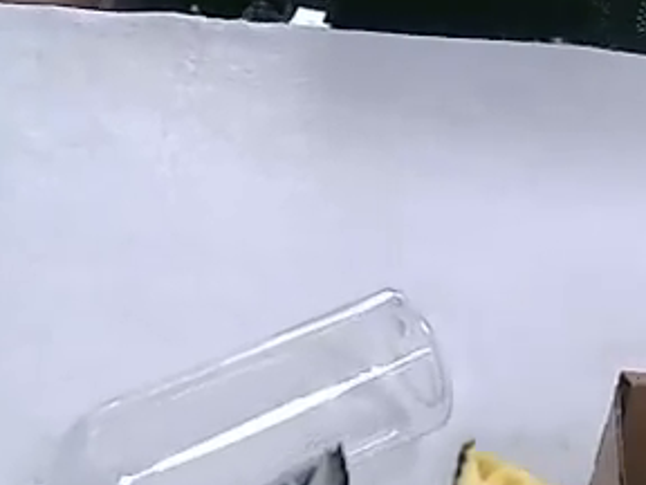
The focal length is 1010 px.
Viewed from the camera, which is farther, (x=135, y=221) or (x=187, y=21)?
(x=187, y=21)

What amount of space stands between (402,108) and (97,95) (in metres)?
0.118

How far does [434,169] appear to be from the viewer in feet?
1.226

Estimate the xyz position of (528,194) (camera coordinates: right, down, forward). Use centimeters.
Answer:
(7.5, -1.8, 36.3)

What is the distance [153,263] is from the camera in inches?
13.16

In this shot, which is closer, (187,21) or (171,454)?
(171,454)

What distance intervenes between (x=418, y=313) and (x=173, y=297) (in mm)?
77

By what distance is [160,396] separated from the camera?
29.2 cm

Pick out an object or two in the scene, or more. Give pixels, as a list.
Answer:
- clear bottle (245, 409)

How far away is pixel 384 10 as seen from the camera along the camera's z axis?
60.2cm

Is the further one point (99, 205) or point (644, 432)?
point (99, 205)

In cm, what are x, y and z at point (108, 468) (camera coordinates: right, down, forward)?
(-5.6, 6.0, 27.4)

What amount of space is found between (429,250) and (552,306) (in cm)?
4.7

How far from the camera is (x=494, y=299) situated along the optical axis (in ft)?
1.054

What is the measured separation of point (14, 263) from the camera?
333 mm

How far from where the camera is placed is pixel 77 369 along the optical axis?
0.983ft

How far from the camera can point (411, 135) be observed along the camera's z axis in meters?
0.389

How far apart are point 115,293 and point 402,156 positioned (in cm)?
12.0
